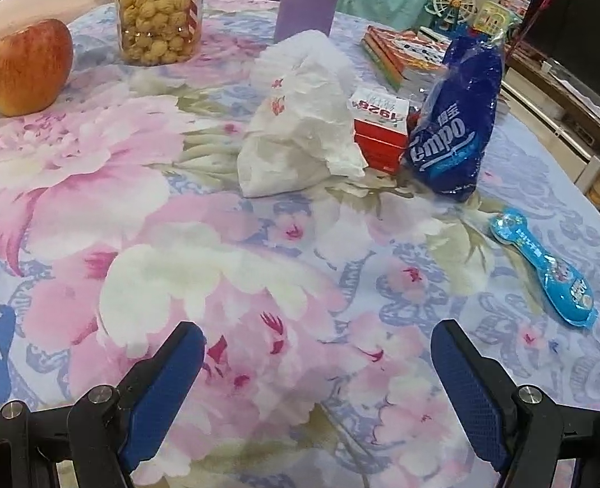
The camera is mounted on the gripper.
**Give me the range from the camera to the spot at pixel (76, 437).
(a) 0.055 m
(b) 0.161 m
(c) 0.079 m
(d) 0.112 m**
(a)

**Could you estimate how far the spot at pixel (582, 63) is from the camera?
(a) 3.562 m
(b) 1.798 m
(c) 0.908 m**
(c)

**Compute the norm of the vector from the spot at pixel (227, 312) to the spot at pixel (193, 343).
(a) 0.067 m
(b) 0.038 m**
(b)

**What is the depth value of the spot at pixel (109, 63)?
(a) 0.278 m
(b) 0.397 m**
(a)

